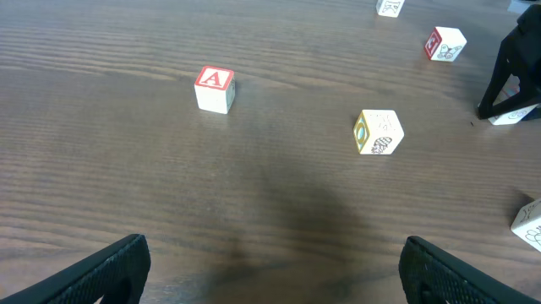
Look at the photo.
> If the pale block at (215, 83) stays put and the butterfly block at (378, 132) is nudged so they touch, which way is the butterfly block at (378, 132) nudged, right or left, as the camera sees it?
left
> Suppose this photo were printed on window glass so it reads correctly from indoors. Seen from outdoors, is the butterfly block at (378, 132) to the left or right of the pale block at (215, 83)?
left
